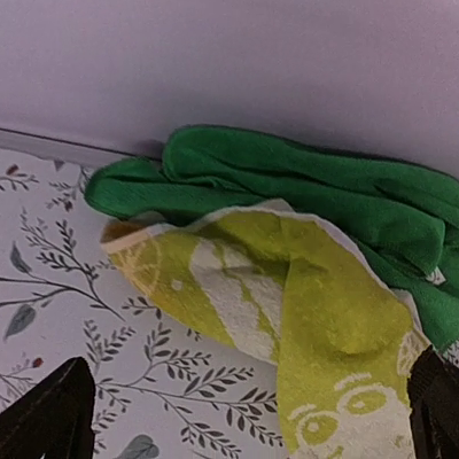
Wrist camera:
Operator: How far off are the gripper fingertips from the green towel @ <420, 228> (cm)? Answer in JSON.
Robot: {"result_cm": 22.1}
